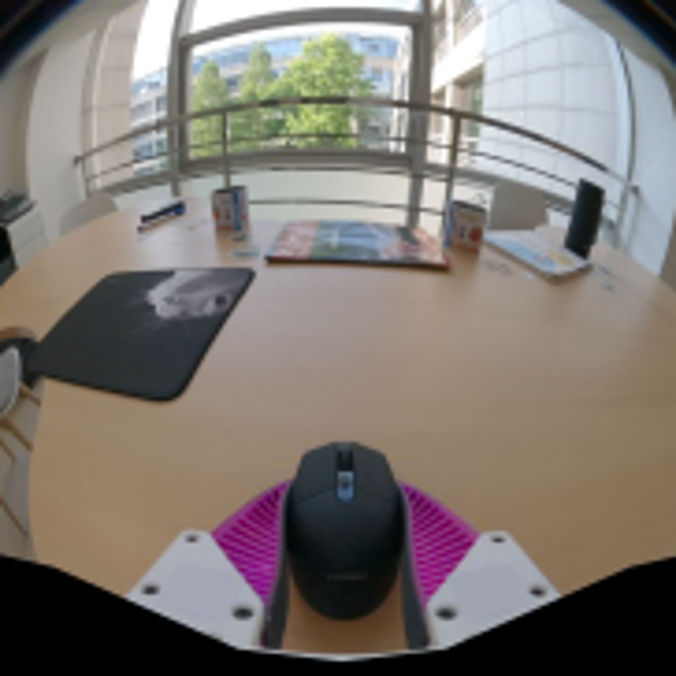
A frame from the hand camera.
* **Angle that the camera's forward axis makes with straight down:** 53°
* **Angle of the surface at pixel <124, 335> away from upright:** 90°
